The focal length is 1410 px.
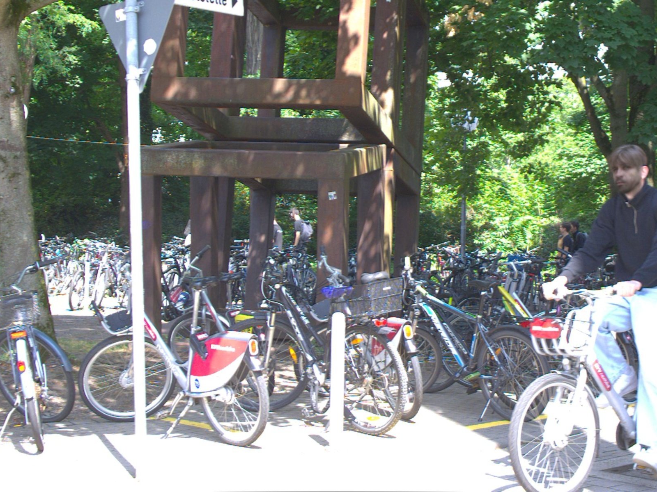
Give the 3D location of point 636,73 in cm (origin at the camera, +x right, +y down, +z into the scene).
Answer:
(312, -174, 1423)

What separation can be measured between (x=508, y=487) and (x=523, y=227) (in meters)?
29.9

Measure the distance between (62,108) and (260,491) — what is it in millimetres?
33816

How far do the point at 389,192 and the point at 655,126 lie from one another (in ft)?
9.60

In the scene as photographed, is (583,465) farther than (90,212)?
No

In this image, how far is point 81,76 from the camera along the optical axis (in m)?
37.4

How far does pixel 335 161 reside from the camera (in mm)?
13603

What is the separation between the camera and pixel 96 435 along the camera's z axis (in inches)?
355

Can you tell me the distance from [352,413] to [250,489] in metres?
1.84

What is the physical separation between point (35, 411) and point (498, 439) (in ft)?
9.78

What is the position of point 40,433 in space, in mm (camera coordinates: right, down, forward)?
(-1700, 1103, 8326)

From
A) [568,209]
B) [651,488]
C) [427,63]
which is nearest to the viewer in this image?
[651,488]

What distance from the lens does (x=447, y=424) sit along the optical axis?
973 centimetres

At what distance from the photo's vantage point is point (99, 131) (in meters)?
44.4

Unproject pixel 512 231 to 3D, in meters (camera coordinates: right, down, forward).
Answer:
(4.86, -0.40, 37.16)

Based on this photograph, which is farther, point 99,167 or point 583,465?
point 99,167

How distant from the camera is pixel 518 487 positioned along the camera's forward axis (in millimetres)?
7733

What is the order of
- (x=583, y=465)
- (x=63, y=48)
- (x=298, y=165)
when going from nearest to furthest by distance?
(x=583, y=465) → (x=298, y=165) → (x=63, y=48)

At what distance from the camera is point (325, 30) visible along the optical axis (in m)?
19.0

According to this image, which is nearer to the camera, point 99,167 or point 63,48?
point 63,48

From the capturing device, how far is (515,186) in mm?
40015

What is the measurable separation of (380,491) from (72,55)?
2826 cm

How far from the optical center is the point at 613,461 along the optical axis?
815cm
